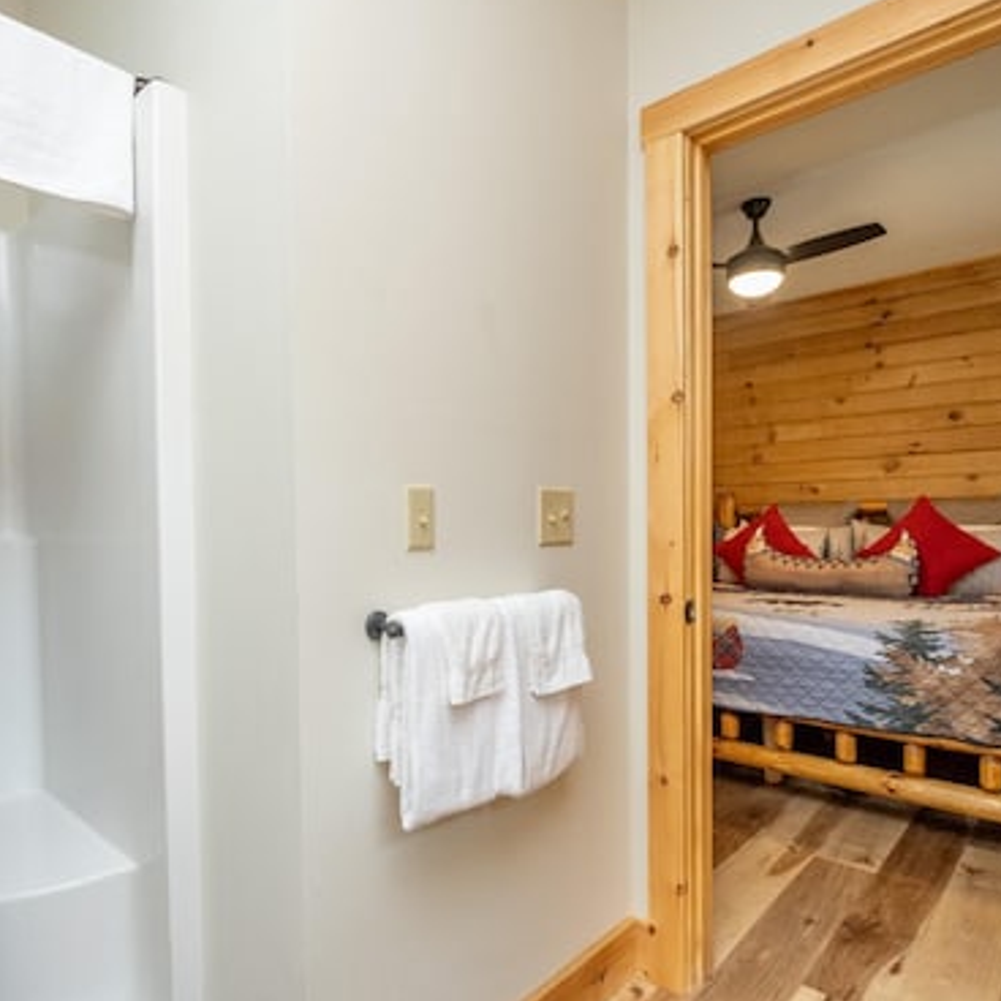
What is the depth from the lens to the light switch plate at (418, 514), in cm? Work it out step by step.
Edges: (421, 485), (420, 552)
Physical span across the view: about 12.0 cm
Span in the image = sqrt((421 - 420)^2 + (552 - 485)^2) = 67 px
Focal length: about 710 px
Depth = focal length * physical span / span in the image = 710 * 12.0 / 67 = 127.2 cm
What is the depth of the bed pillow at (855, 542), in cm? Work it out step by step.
Edges: (827, 548), (890, 526)
Physical span across the view: about 37.8 cm
Span in the image = sqrt((890 - 827)^2 + (548 - 526)^2) = 67 px
Depth = focal length * physical span / span in the image = 710 * 37.8 / 67 = 400.6 cm
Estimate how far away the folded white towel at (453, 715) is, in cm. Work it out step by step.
Edges: (442, 602), (442, 819)
Physical span across the view: about 36.7 cm
Span in the image = 819 - 602 = 217 px
Depth = focal length * physical span / span in the image = 710 * 36.7 / 217 = 120.1 cm
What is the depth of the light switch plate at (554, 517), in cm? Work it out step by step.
Edges: (556, 488), (556, 547)
Physical span across the view: about 12.6 cm
Span in the image = 547 - 488 = 59 px
Depth = focal length * physical span / span in the image = 710 * 12.6 / 59 = 151.6 cm
